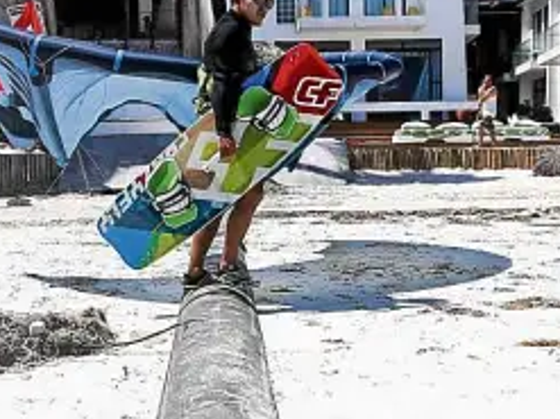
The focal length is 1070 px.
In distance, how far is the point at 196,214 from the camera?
19.5 ft

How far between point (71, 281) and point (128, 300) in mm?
872

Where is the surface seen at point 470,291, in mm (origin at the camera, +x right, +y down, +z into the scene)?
(1071, 471, 6121)

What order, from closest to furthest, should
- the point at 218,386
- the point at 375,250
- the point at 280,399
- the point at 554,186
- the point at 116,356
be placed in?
the point at 218,386 < the point at 280,399 < the point at 116,356 < the point at 375,250 < the point at 554,186

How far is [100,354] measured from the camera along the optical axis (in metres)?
4.49

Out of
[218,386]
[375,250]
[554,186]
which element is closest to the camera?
[218,386]

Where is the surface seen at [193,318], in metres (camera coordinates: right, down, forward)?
(-0.32, 0.40, 3.89)

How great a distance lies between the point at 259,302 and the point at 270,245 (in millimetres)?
2985

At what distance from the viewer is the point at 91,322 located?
4.80 meters

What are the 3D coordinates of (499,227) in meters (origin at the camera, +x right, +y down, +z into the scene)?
(2.01, 0.18, 10.03)

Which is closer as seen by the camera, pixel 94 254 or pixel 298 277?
pixel 298 277

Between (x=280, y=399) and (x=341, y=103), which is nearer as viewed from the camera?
(x=280, y=399)

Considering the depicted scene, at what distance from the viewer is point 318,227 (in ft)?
33.4

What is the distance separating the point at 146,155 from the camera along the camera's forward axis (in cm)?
1612

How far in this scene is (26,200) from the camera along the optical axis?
1453 cm

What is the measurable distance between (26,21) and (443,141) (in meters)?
10.8

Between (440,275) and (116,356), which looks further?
(440,275)

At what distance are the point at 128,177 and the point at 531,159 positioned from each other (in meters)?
7.88

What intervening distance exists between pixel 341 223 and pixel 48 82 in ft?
10.8

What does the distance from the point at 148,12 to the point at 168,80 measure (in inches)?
1098

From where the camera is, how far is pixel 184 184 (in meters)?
5.95

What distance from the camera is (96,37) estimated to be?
3629 centimetres

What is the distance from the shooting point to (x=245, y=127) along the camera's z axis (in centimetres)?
583
